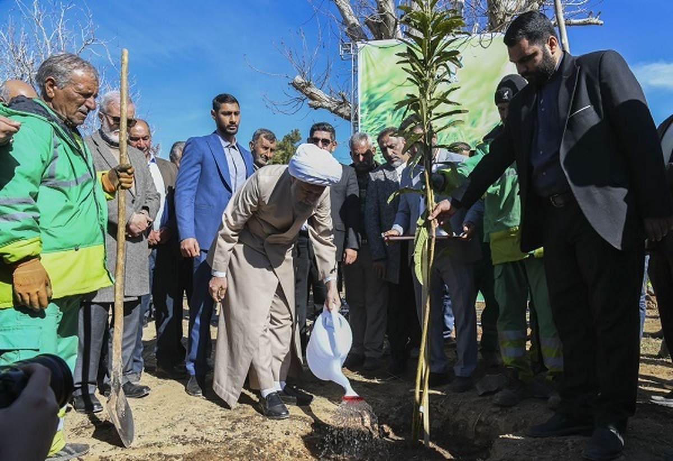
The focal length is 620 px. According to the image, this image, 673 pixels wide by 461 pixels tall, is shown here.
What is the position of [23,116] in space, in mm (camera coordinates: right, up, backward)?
(-1378, 503, -2748)

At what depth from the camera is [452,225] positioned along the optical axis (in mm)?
4664

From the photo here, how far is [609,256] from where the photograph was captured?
2.92 m

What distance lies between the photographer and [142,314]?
507 centimetres

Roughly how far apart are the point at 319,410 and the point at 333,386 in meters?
0.68

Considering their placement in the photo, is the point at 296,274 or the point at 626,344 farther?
the point at 296,274

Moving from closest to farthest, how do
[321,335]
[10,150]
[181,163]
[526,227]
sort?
[10,150] < [526,227] < [321,335] < [181,163]

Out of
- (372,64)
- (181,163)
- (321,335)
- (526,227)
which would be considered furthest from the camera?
(372,64)

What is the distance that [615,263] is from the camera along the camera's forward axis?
2.91m

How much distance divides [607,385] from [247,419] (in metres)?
2.23

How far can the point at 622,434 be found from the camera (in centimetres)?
288

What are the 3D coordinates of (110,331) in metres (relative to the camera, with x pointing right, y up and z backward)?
(-2.04, -0.91, -5.62)

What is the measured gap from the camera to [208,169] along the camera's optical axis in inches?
190

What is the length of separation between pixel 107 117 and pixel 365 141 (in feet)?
7.44

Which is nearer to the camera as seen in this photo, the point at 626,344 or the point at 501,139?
the point at 626,344

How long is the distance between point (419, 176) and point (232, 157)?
1.50m

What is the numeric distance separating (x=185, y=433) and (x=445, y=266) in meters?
2.10

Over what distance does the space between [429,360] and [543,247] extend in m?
0.90

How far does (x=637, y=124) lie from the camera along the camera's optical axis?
2.84 meters

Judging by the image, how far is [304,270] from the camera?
536 cm

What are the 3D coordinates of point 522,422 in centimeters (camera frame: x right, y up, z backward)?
(110, -114, -370)

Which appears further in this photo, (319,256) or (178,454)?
(319,256)

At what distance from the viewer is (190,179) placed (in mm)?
4785
